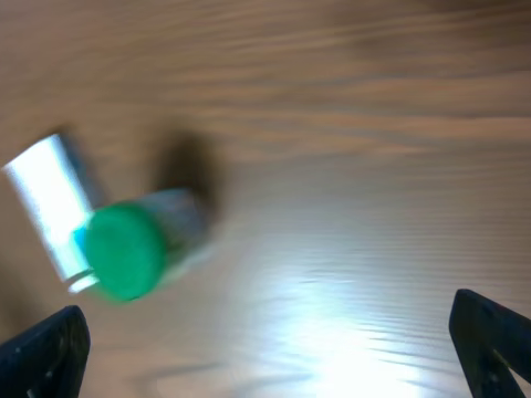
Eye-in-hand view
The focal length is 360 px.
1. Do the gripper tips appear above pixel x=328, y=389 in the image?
yes
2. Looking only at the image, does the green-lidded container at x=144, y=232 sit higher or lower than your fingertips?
higher
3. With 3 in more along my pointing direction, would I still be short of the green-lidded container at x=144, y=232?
yes
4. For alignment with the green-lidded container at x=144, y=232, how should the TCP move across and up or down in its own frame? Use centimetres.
left: 7.5; down: 4.4
